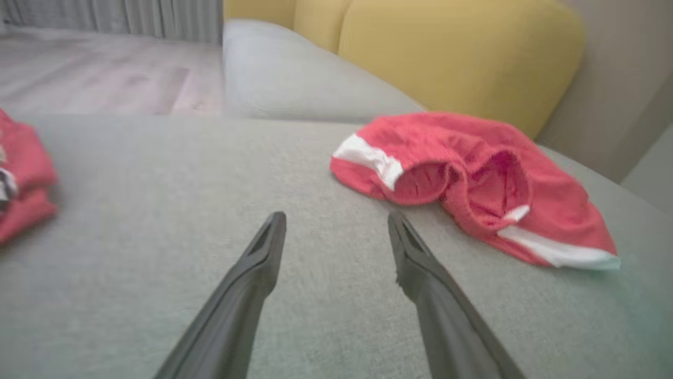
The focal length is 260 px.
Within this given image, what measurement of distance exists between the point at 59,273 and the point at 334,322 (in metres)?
0.159

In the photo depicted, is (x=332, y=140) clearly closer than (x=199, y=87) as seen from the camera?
Yes

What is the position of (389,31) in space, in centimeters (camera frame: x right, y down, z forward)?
(21.7, -68.7, 102.7)

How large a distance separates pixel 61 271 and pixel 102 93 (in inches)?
66.10

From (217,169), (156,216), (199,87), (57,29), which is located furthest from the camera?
(57,29)

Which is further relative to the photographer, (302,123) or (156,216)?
(302,123)

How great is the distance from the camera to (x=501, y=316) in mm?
175

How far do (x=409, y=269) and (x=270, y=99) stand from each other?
22.45 inches

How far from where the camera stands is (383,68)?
1074mm

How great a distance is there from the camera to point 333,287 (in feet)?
0.538

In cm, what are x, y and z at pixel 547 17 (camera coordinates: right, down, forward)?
(49.8, -43.3, 57.4)

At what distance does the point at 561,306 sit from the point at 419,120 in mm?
215

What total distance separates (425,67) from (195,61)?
2.087 metres

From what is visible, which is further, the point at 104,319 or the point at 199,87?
the point at 199,87

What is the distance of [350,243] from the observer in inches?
7.64

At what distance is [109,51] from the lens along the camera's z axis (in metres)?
1.966

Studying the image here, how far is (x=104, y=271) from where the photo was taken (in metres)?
0.144

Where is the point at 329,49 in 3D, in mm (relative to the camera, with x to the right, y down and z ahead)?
(-40, -927, 1554)

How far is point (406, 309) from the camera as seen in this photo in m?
0.163

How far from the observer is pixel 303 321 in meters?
0.145

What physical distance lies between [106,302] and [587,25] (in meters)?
1.133

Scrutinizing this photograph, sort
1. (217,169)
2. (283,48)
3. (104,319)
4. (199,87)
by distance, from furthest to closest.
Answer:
(199,87), (283,48), (217,169), (104,319)

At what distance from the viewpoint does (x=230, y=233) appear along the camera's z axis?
0.594 ft
